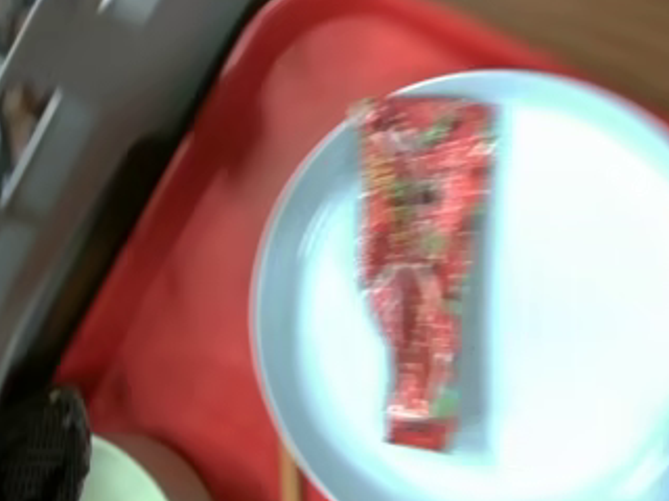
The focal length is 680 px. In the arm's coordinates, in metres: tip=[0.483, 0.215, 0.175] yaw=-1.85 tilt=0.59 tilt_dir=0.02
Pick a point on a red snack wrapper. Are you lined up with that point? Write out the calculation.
Red snack wrapper: pixel (427, 268)
Where the gripper would land: (476, 318)
Offset right in the picture ≈ -0.018 m
Offset up in the picture ≈ 0.020 m
Picture right, in the arm's axes = (cos(yaw), sin(yaw)) = (cos(-1.85), sin(-1.85)) = (-0.276, -0.961)
Picture up, in the arm's axes = (-sin(yaw), cos(yaw)) = (0.961, -0.276)
Move = offset right × picture right + offset up × picture up = -0.018 × (-0.276, -0.961) + 0.020 × (0.961, -0.276) = (0.024, 0.012) m
Goal = tip + move = (0.483, 0.215) + (0.024, 0.012) = (0.507, 0.227) m
Distance to move = √(0.024² + 0.012²) = 0.027 m
Lined up (within 0.02 m)? 0.027 ≥ 0.02, so no
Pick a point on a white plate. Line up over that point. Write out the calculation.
White plate: pixel (605, 299)
Where the gripper would land: (476, 318)
Offset right in the picture ≈ 0.049 m
Offset up in the picture ≈ 0.008 m
Picture right, in the arm's axes = (cos(yaw), sin(yaw)) = (cos(-1.85), sin(-1.85)) = (-0.276, -0.961)
Picture up, in the arm's axes = (-sin(yaw), cos(yaw)) = (0.961, -0.276)
Move = offset right × picture right + offset up × picture up = 0.049 × (-0.276, -0.961) + 0.008 × (0.961, -0.276) = (-0.006, -0.049) m
Goal = tip + move = (0.483, 0.215) + (-0.006, -0.049) = (0.477, 0.166) m
Distance to move = √((-0.006)² + (-0.049)²) = 0.049 m
Lined up to begin with (within 0.02 m)? 0.049 ≥ 0.02, so no
